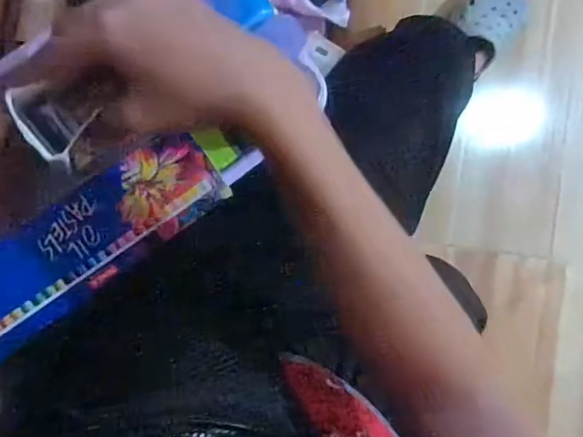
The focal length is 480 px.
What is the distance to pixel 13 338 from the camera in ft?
1.050

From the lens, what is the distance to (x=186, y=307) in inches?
13.44

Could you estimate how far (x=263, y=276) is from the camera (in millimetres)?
349

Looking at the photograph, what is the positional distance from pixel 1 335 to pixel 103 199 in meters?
0.112

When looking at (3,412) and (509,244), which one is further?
(509,244)

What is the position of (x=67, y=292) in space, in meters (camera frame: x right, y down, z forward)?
(-0.156, 0.051, 0.328)

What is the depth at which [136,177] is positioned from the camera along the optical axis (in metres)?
0.333

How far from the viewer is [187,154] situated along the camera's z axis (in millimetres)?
339

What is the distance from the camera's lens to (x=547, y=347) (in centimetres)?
98.0

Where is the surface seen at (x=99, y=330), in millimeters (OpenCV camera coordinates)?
(-134, 77, 332)

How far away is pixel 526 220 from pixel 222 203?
2.604 feet

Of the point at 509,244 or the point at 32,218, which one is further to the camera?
the point at 509,244

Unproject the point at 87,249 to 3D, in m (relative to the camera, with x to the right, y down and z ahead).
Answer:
(-0.144, 0.021, 0.331)

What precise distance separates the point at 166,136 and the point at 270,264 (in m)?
0.119

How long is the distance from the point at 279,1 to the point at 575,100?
76.3cm

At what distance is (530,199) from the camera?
37.49 inches

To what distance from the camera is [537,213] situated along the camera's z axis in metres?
0.961

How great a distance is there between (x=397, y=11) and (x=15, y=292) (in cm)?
86.7

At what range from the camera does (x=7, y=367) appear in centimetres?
31.8

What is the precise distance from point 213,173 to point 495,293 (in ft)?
2.540

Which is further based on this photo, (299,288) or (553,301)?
(553,301)
